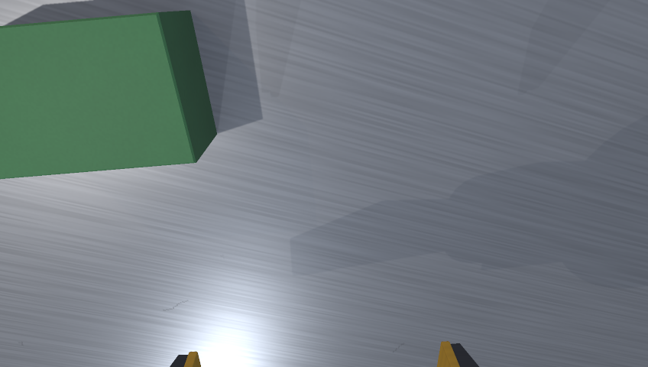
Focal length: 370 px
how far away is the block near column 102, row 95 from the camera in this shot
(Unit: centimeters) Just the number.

8.9

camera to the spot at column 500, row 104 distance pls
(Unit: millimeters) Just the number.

118

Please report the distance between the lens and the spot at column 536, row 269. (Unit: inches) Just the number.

5.8

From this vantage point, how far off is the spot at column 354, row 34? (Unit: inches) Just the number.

4.2

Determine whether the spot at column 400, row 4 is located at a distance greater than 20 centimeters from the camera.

nope

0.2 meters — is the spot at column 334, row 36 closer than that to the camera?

yep

